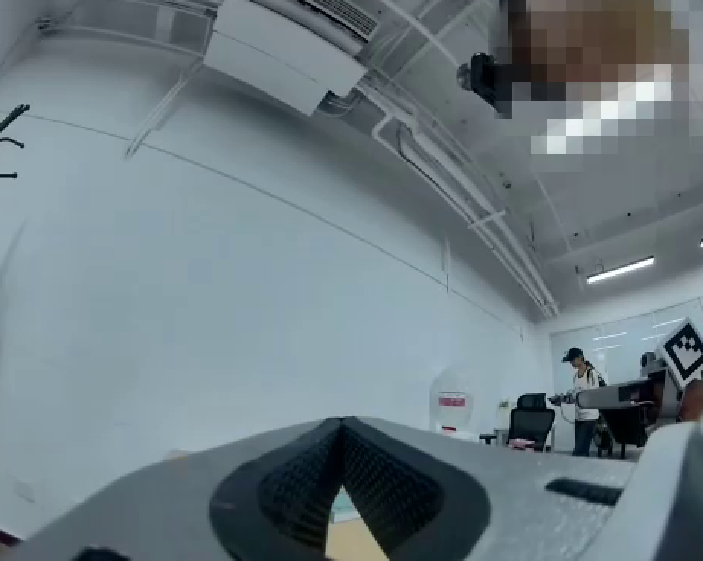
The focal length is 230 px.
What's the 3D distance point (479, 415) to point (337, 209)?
The distance is about 242 centimetres.
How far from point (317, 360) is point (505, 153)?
Around 317 centimetres, point to point.
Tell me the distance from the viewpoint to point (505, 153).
About 242 centimetres from the camera.
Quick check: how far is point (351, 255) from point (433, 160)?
That's roughly 109 centimetres.
